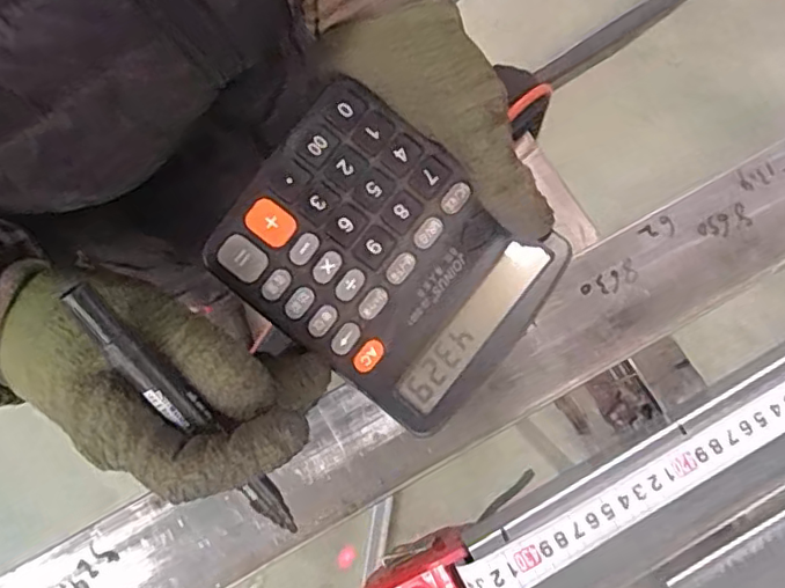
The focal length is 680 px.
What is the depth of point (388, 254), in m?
0.31
